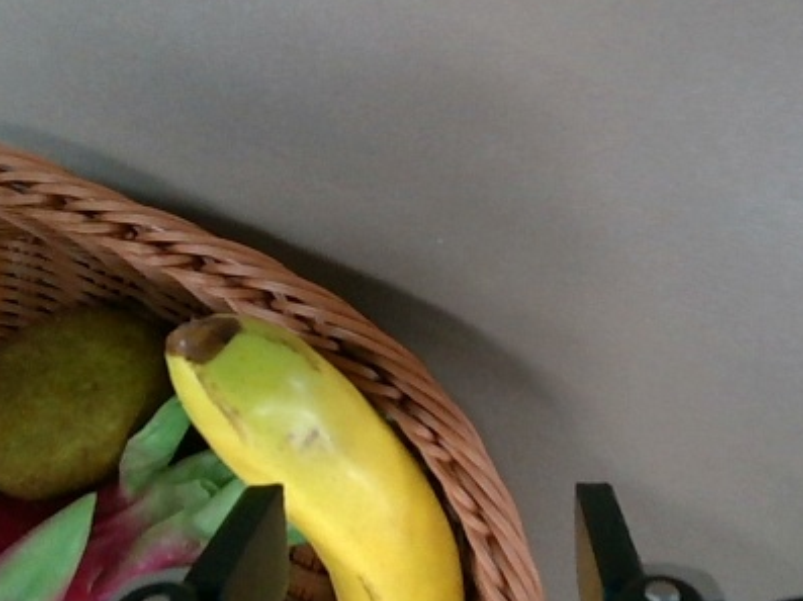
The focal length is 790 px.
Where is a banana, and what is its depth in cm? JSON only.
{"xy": [280, 413], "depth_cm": 19.3}
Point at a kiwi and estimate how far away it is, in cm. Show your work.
Location: (45, 413)
Edges: (22, 330), (118, 463)
Apparent span = √((118 - 22)² + (463 - 330)²) = 164 px
Actual span ≈ 5.5 cm
Distance = focal length · actual span / apparent span = 790 · 5.5 / 164 = 26.5 cm
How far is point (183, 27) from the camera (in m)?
0.285
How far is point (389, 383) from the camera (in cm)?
22.1
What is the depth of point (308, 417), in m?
0.196
